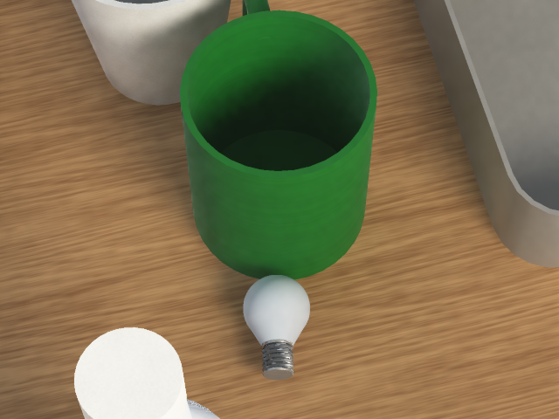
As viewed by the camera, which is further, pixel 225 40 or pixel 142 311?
pixel 142 311

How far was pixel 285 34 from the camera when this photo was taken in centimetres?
63.2

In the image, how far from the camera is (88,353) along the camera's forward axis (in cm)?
40.6

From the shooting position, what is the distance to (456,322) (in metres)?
0.661

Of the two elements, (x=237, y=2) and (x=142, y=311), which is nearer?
(x=142, y=311)

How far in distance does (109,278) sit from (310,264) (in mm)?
93

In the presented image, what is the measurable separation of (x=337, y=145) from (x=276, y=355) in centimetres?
11.5

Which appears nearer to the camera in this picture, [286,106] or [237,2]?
[286,106]

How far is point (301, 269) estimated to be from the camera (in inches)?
26.09

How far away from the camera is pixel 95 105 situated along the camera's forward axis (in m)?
0.715

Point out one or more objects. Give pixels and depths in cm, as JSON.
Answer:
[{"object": "mug", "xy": [279, 122], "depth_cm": 69.8}]

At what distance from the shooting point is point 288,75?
0.660 metres

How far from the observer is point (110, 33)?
0.651 m

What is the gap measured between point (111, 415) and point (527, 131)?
1.184ft

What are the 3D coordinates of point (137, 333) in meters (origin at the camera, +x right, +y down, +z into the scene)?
(-0.040, 0.035, 0.409)

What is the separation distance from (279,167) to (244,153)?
0.018 metres

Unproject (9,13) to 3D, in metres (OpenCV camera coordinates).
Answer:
(-0.137, -0.100, 0.741)

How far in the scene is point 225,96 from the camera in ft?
2.167
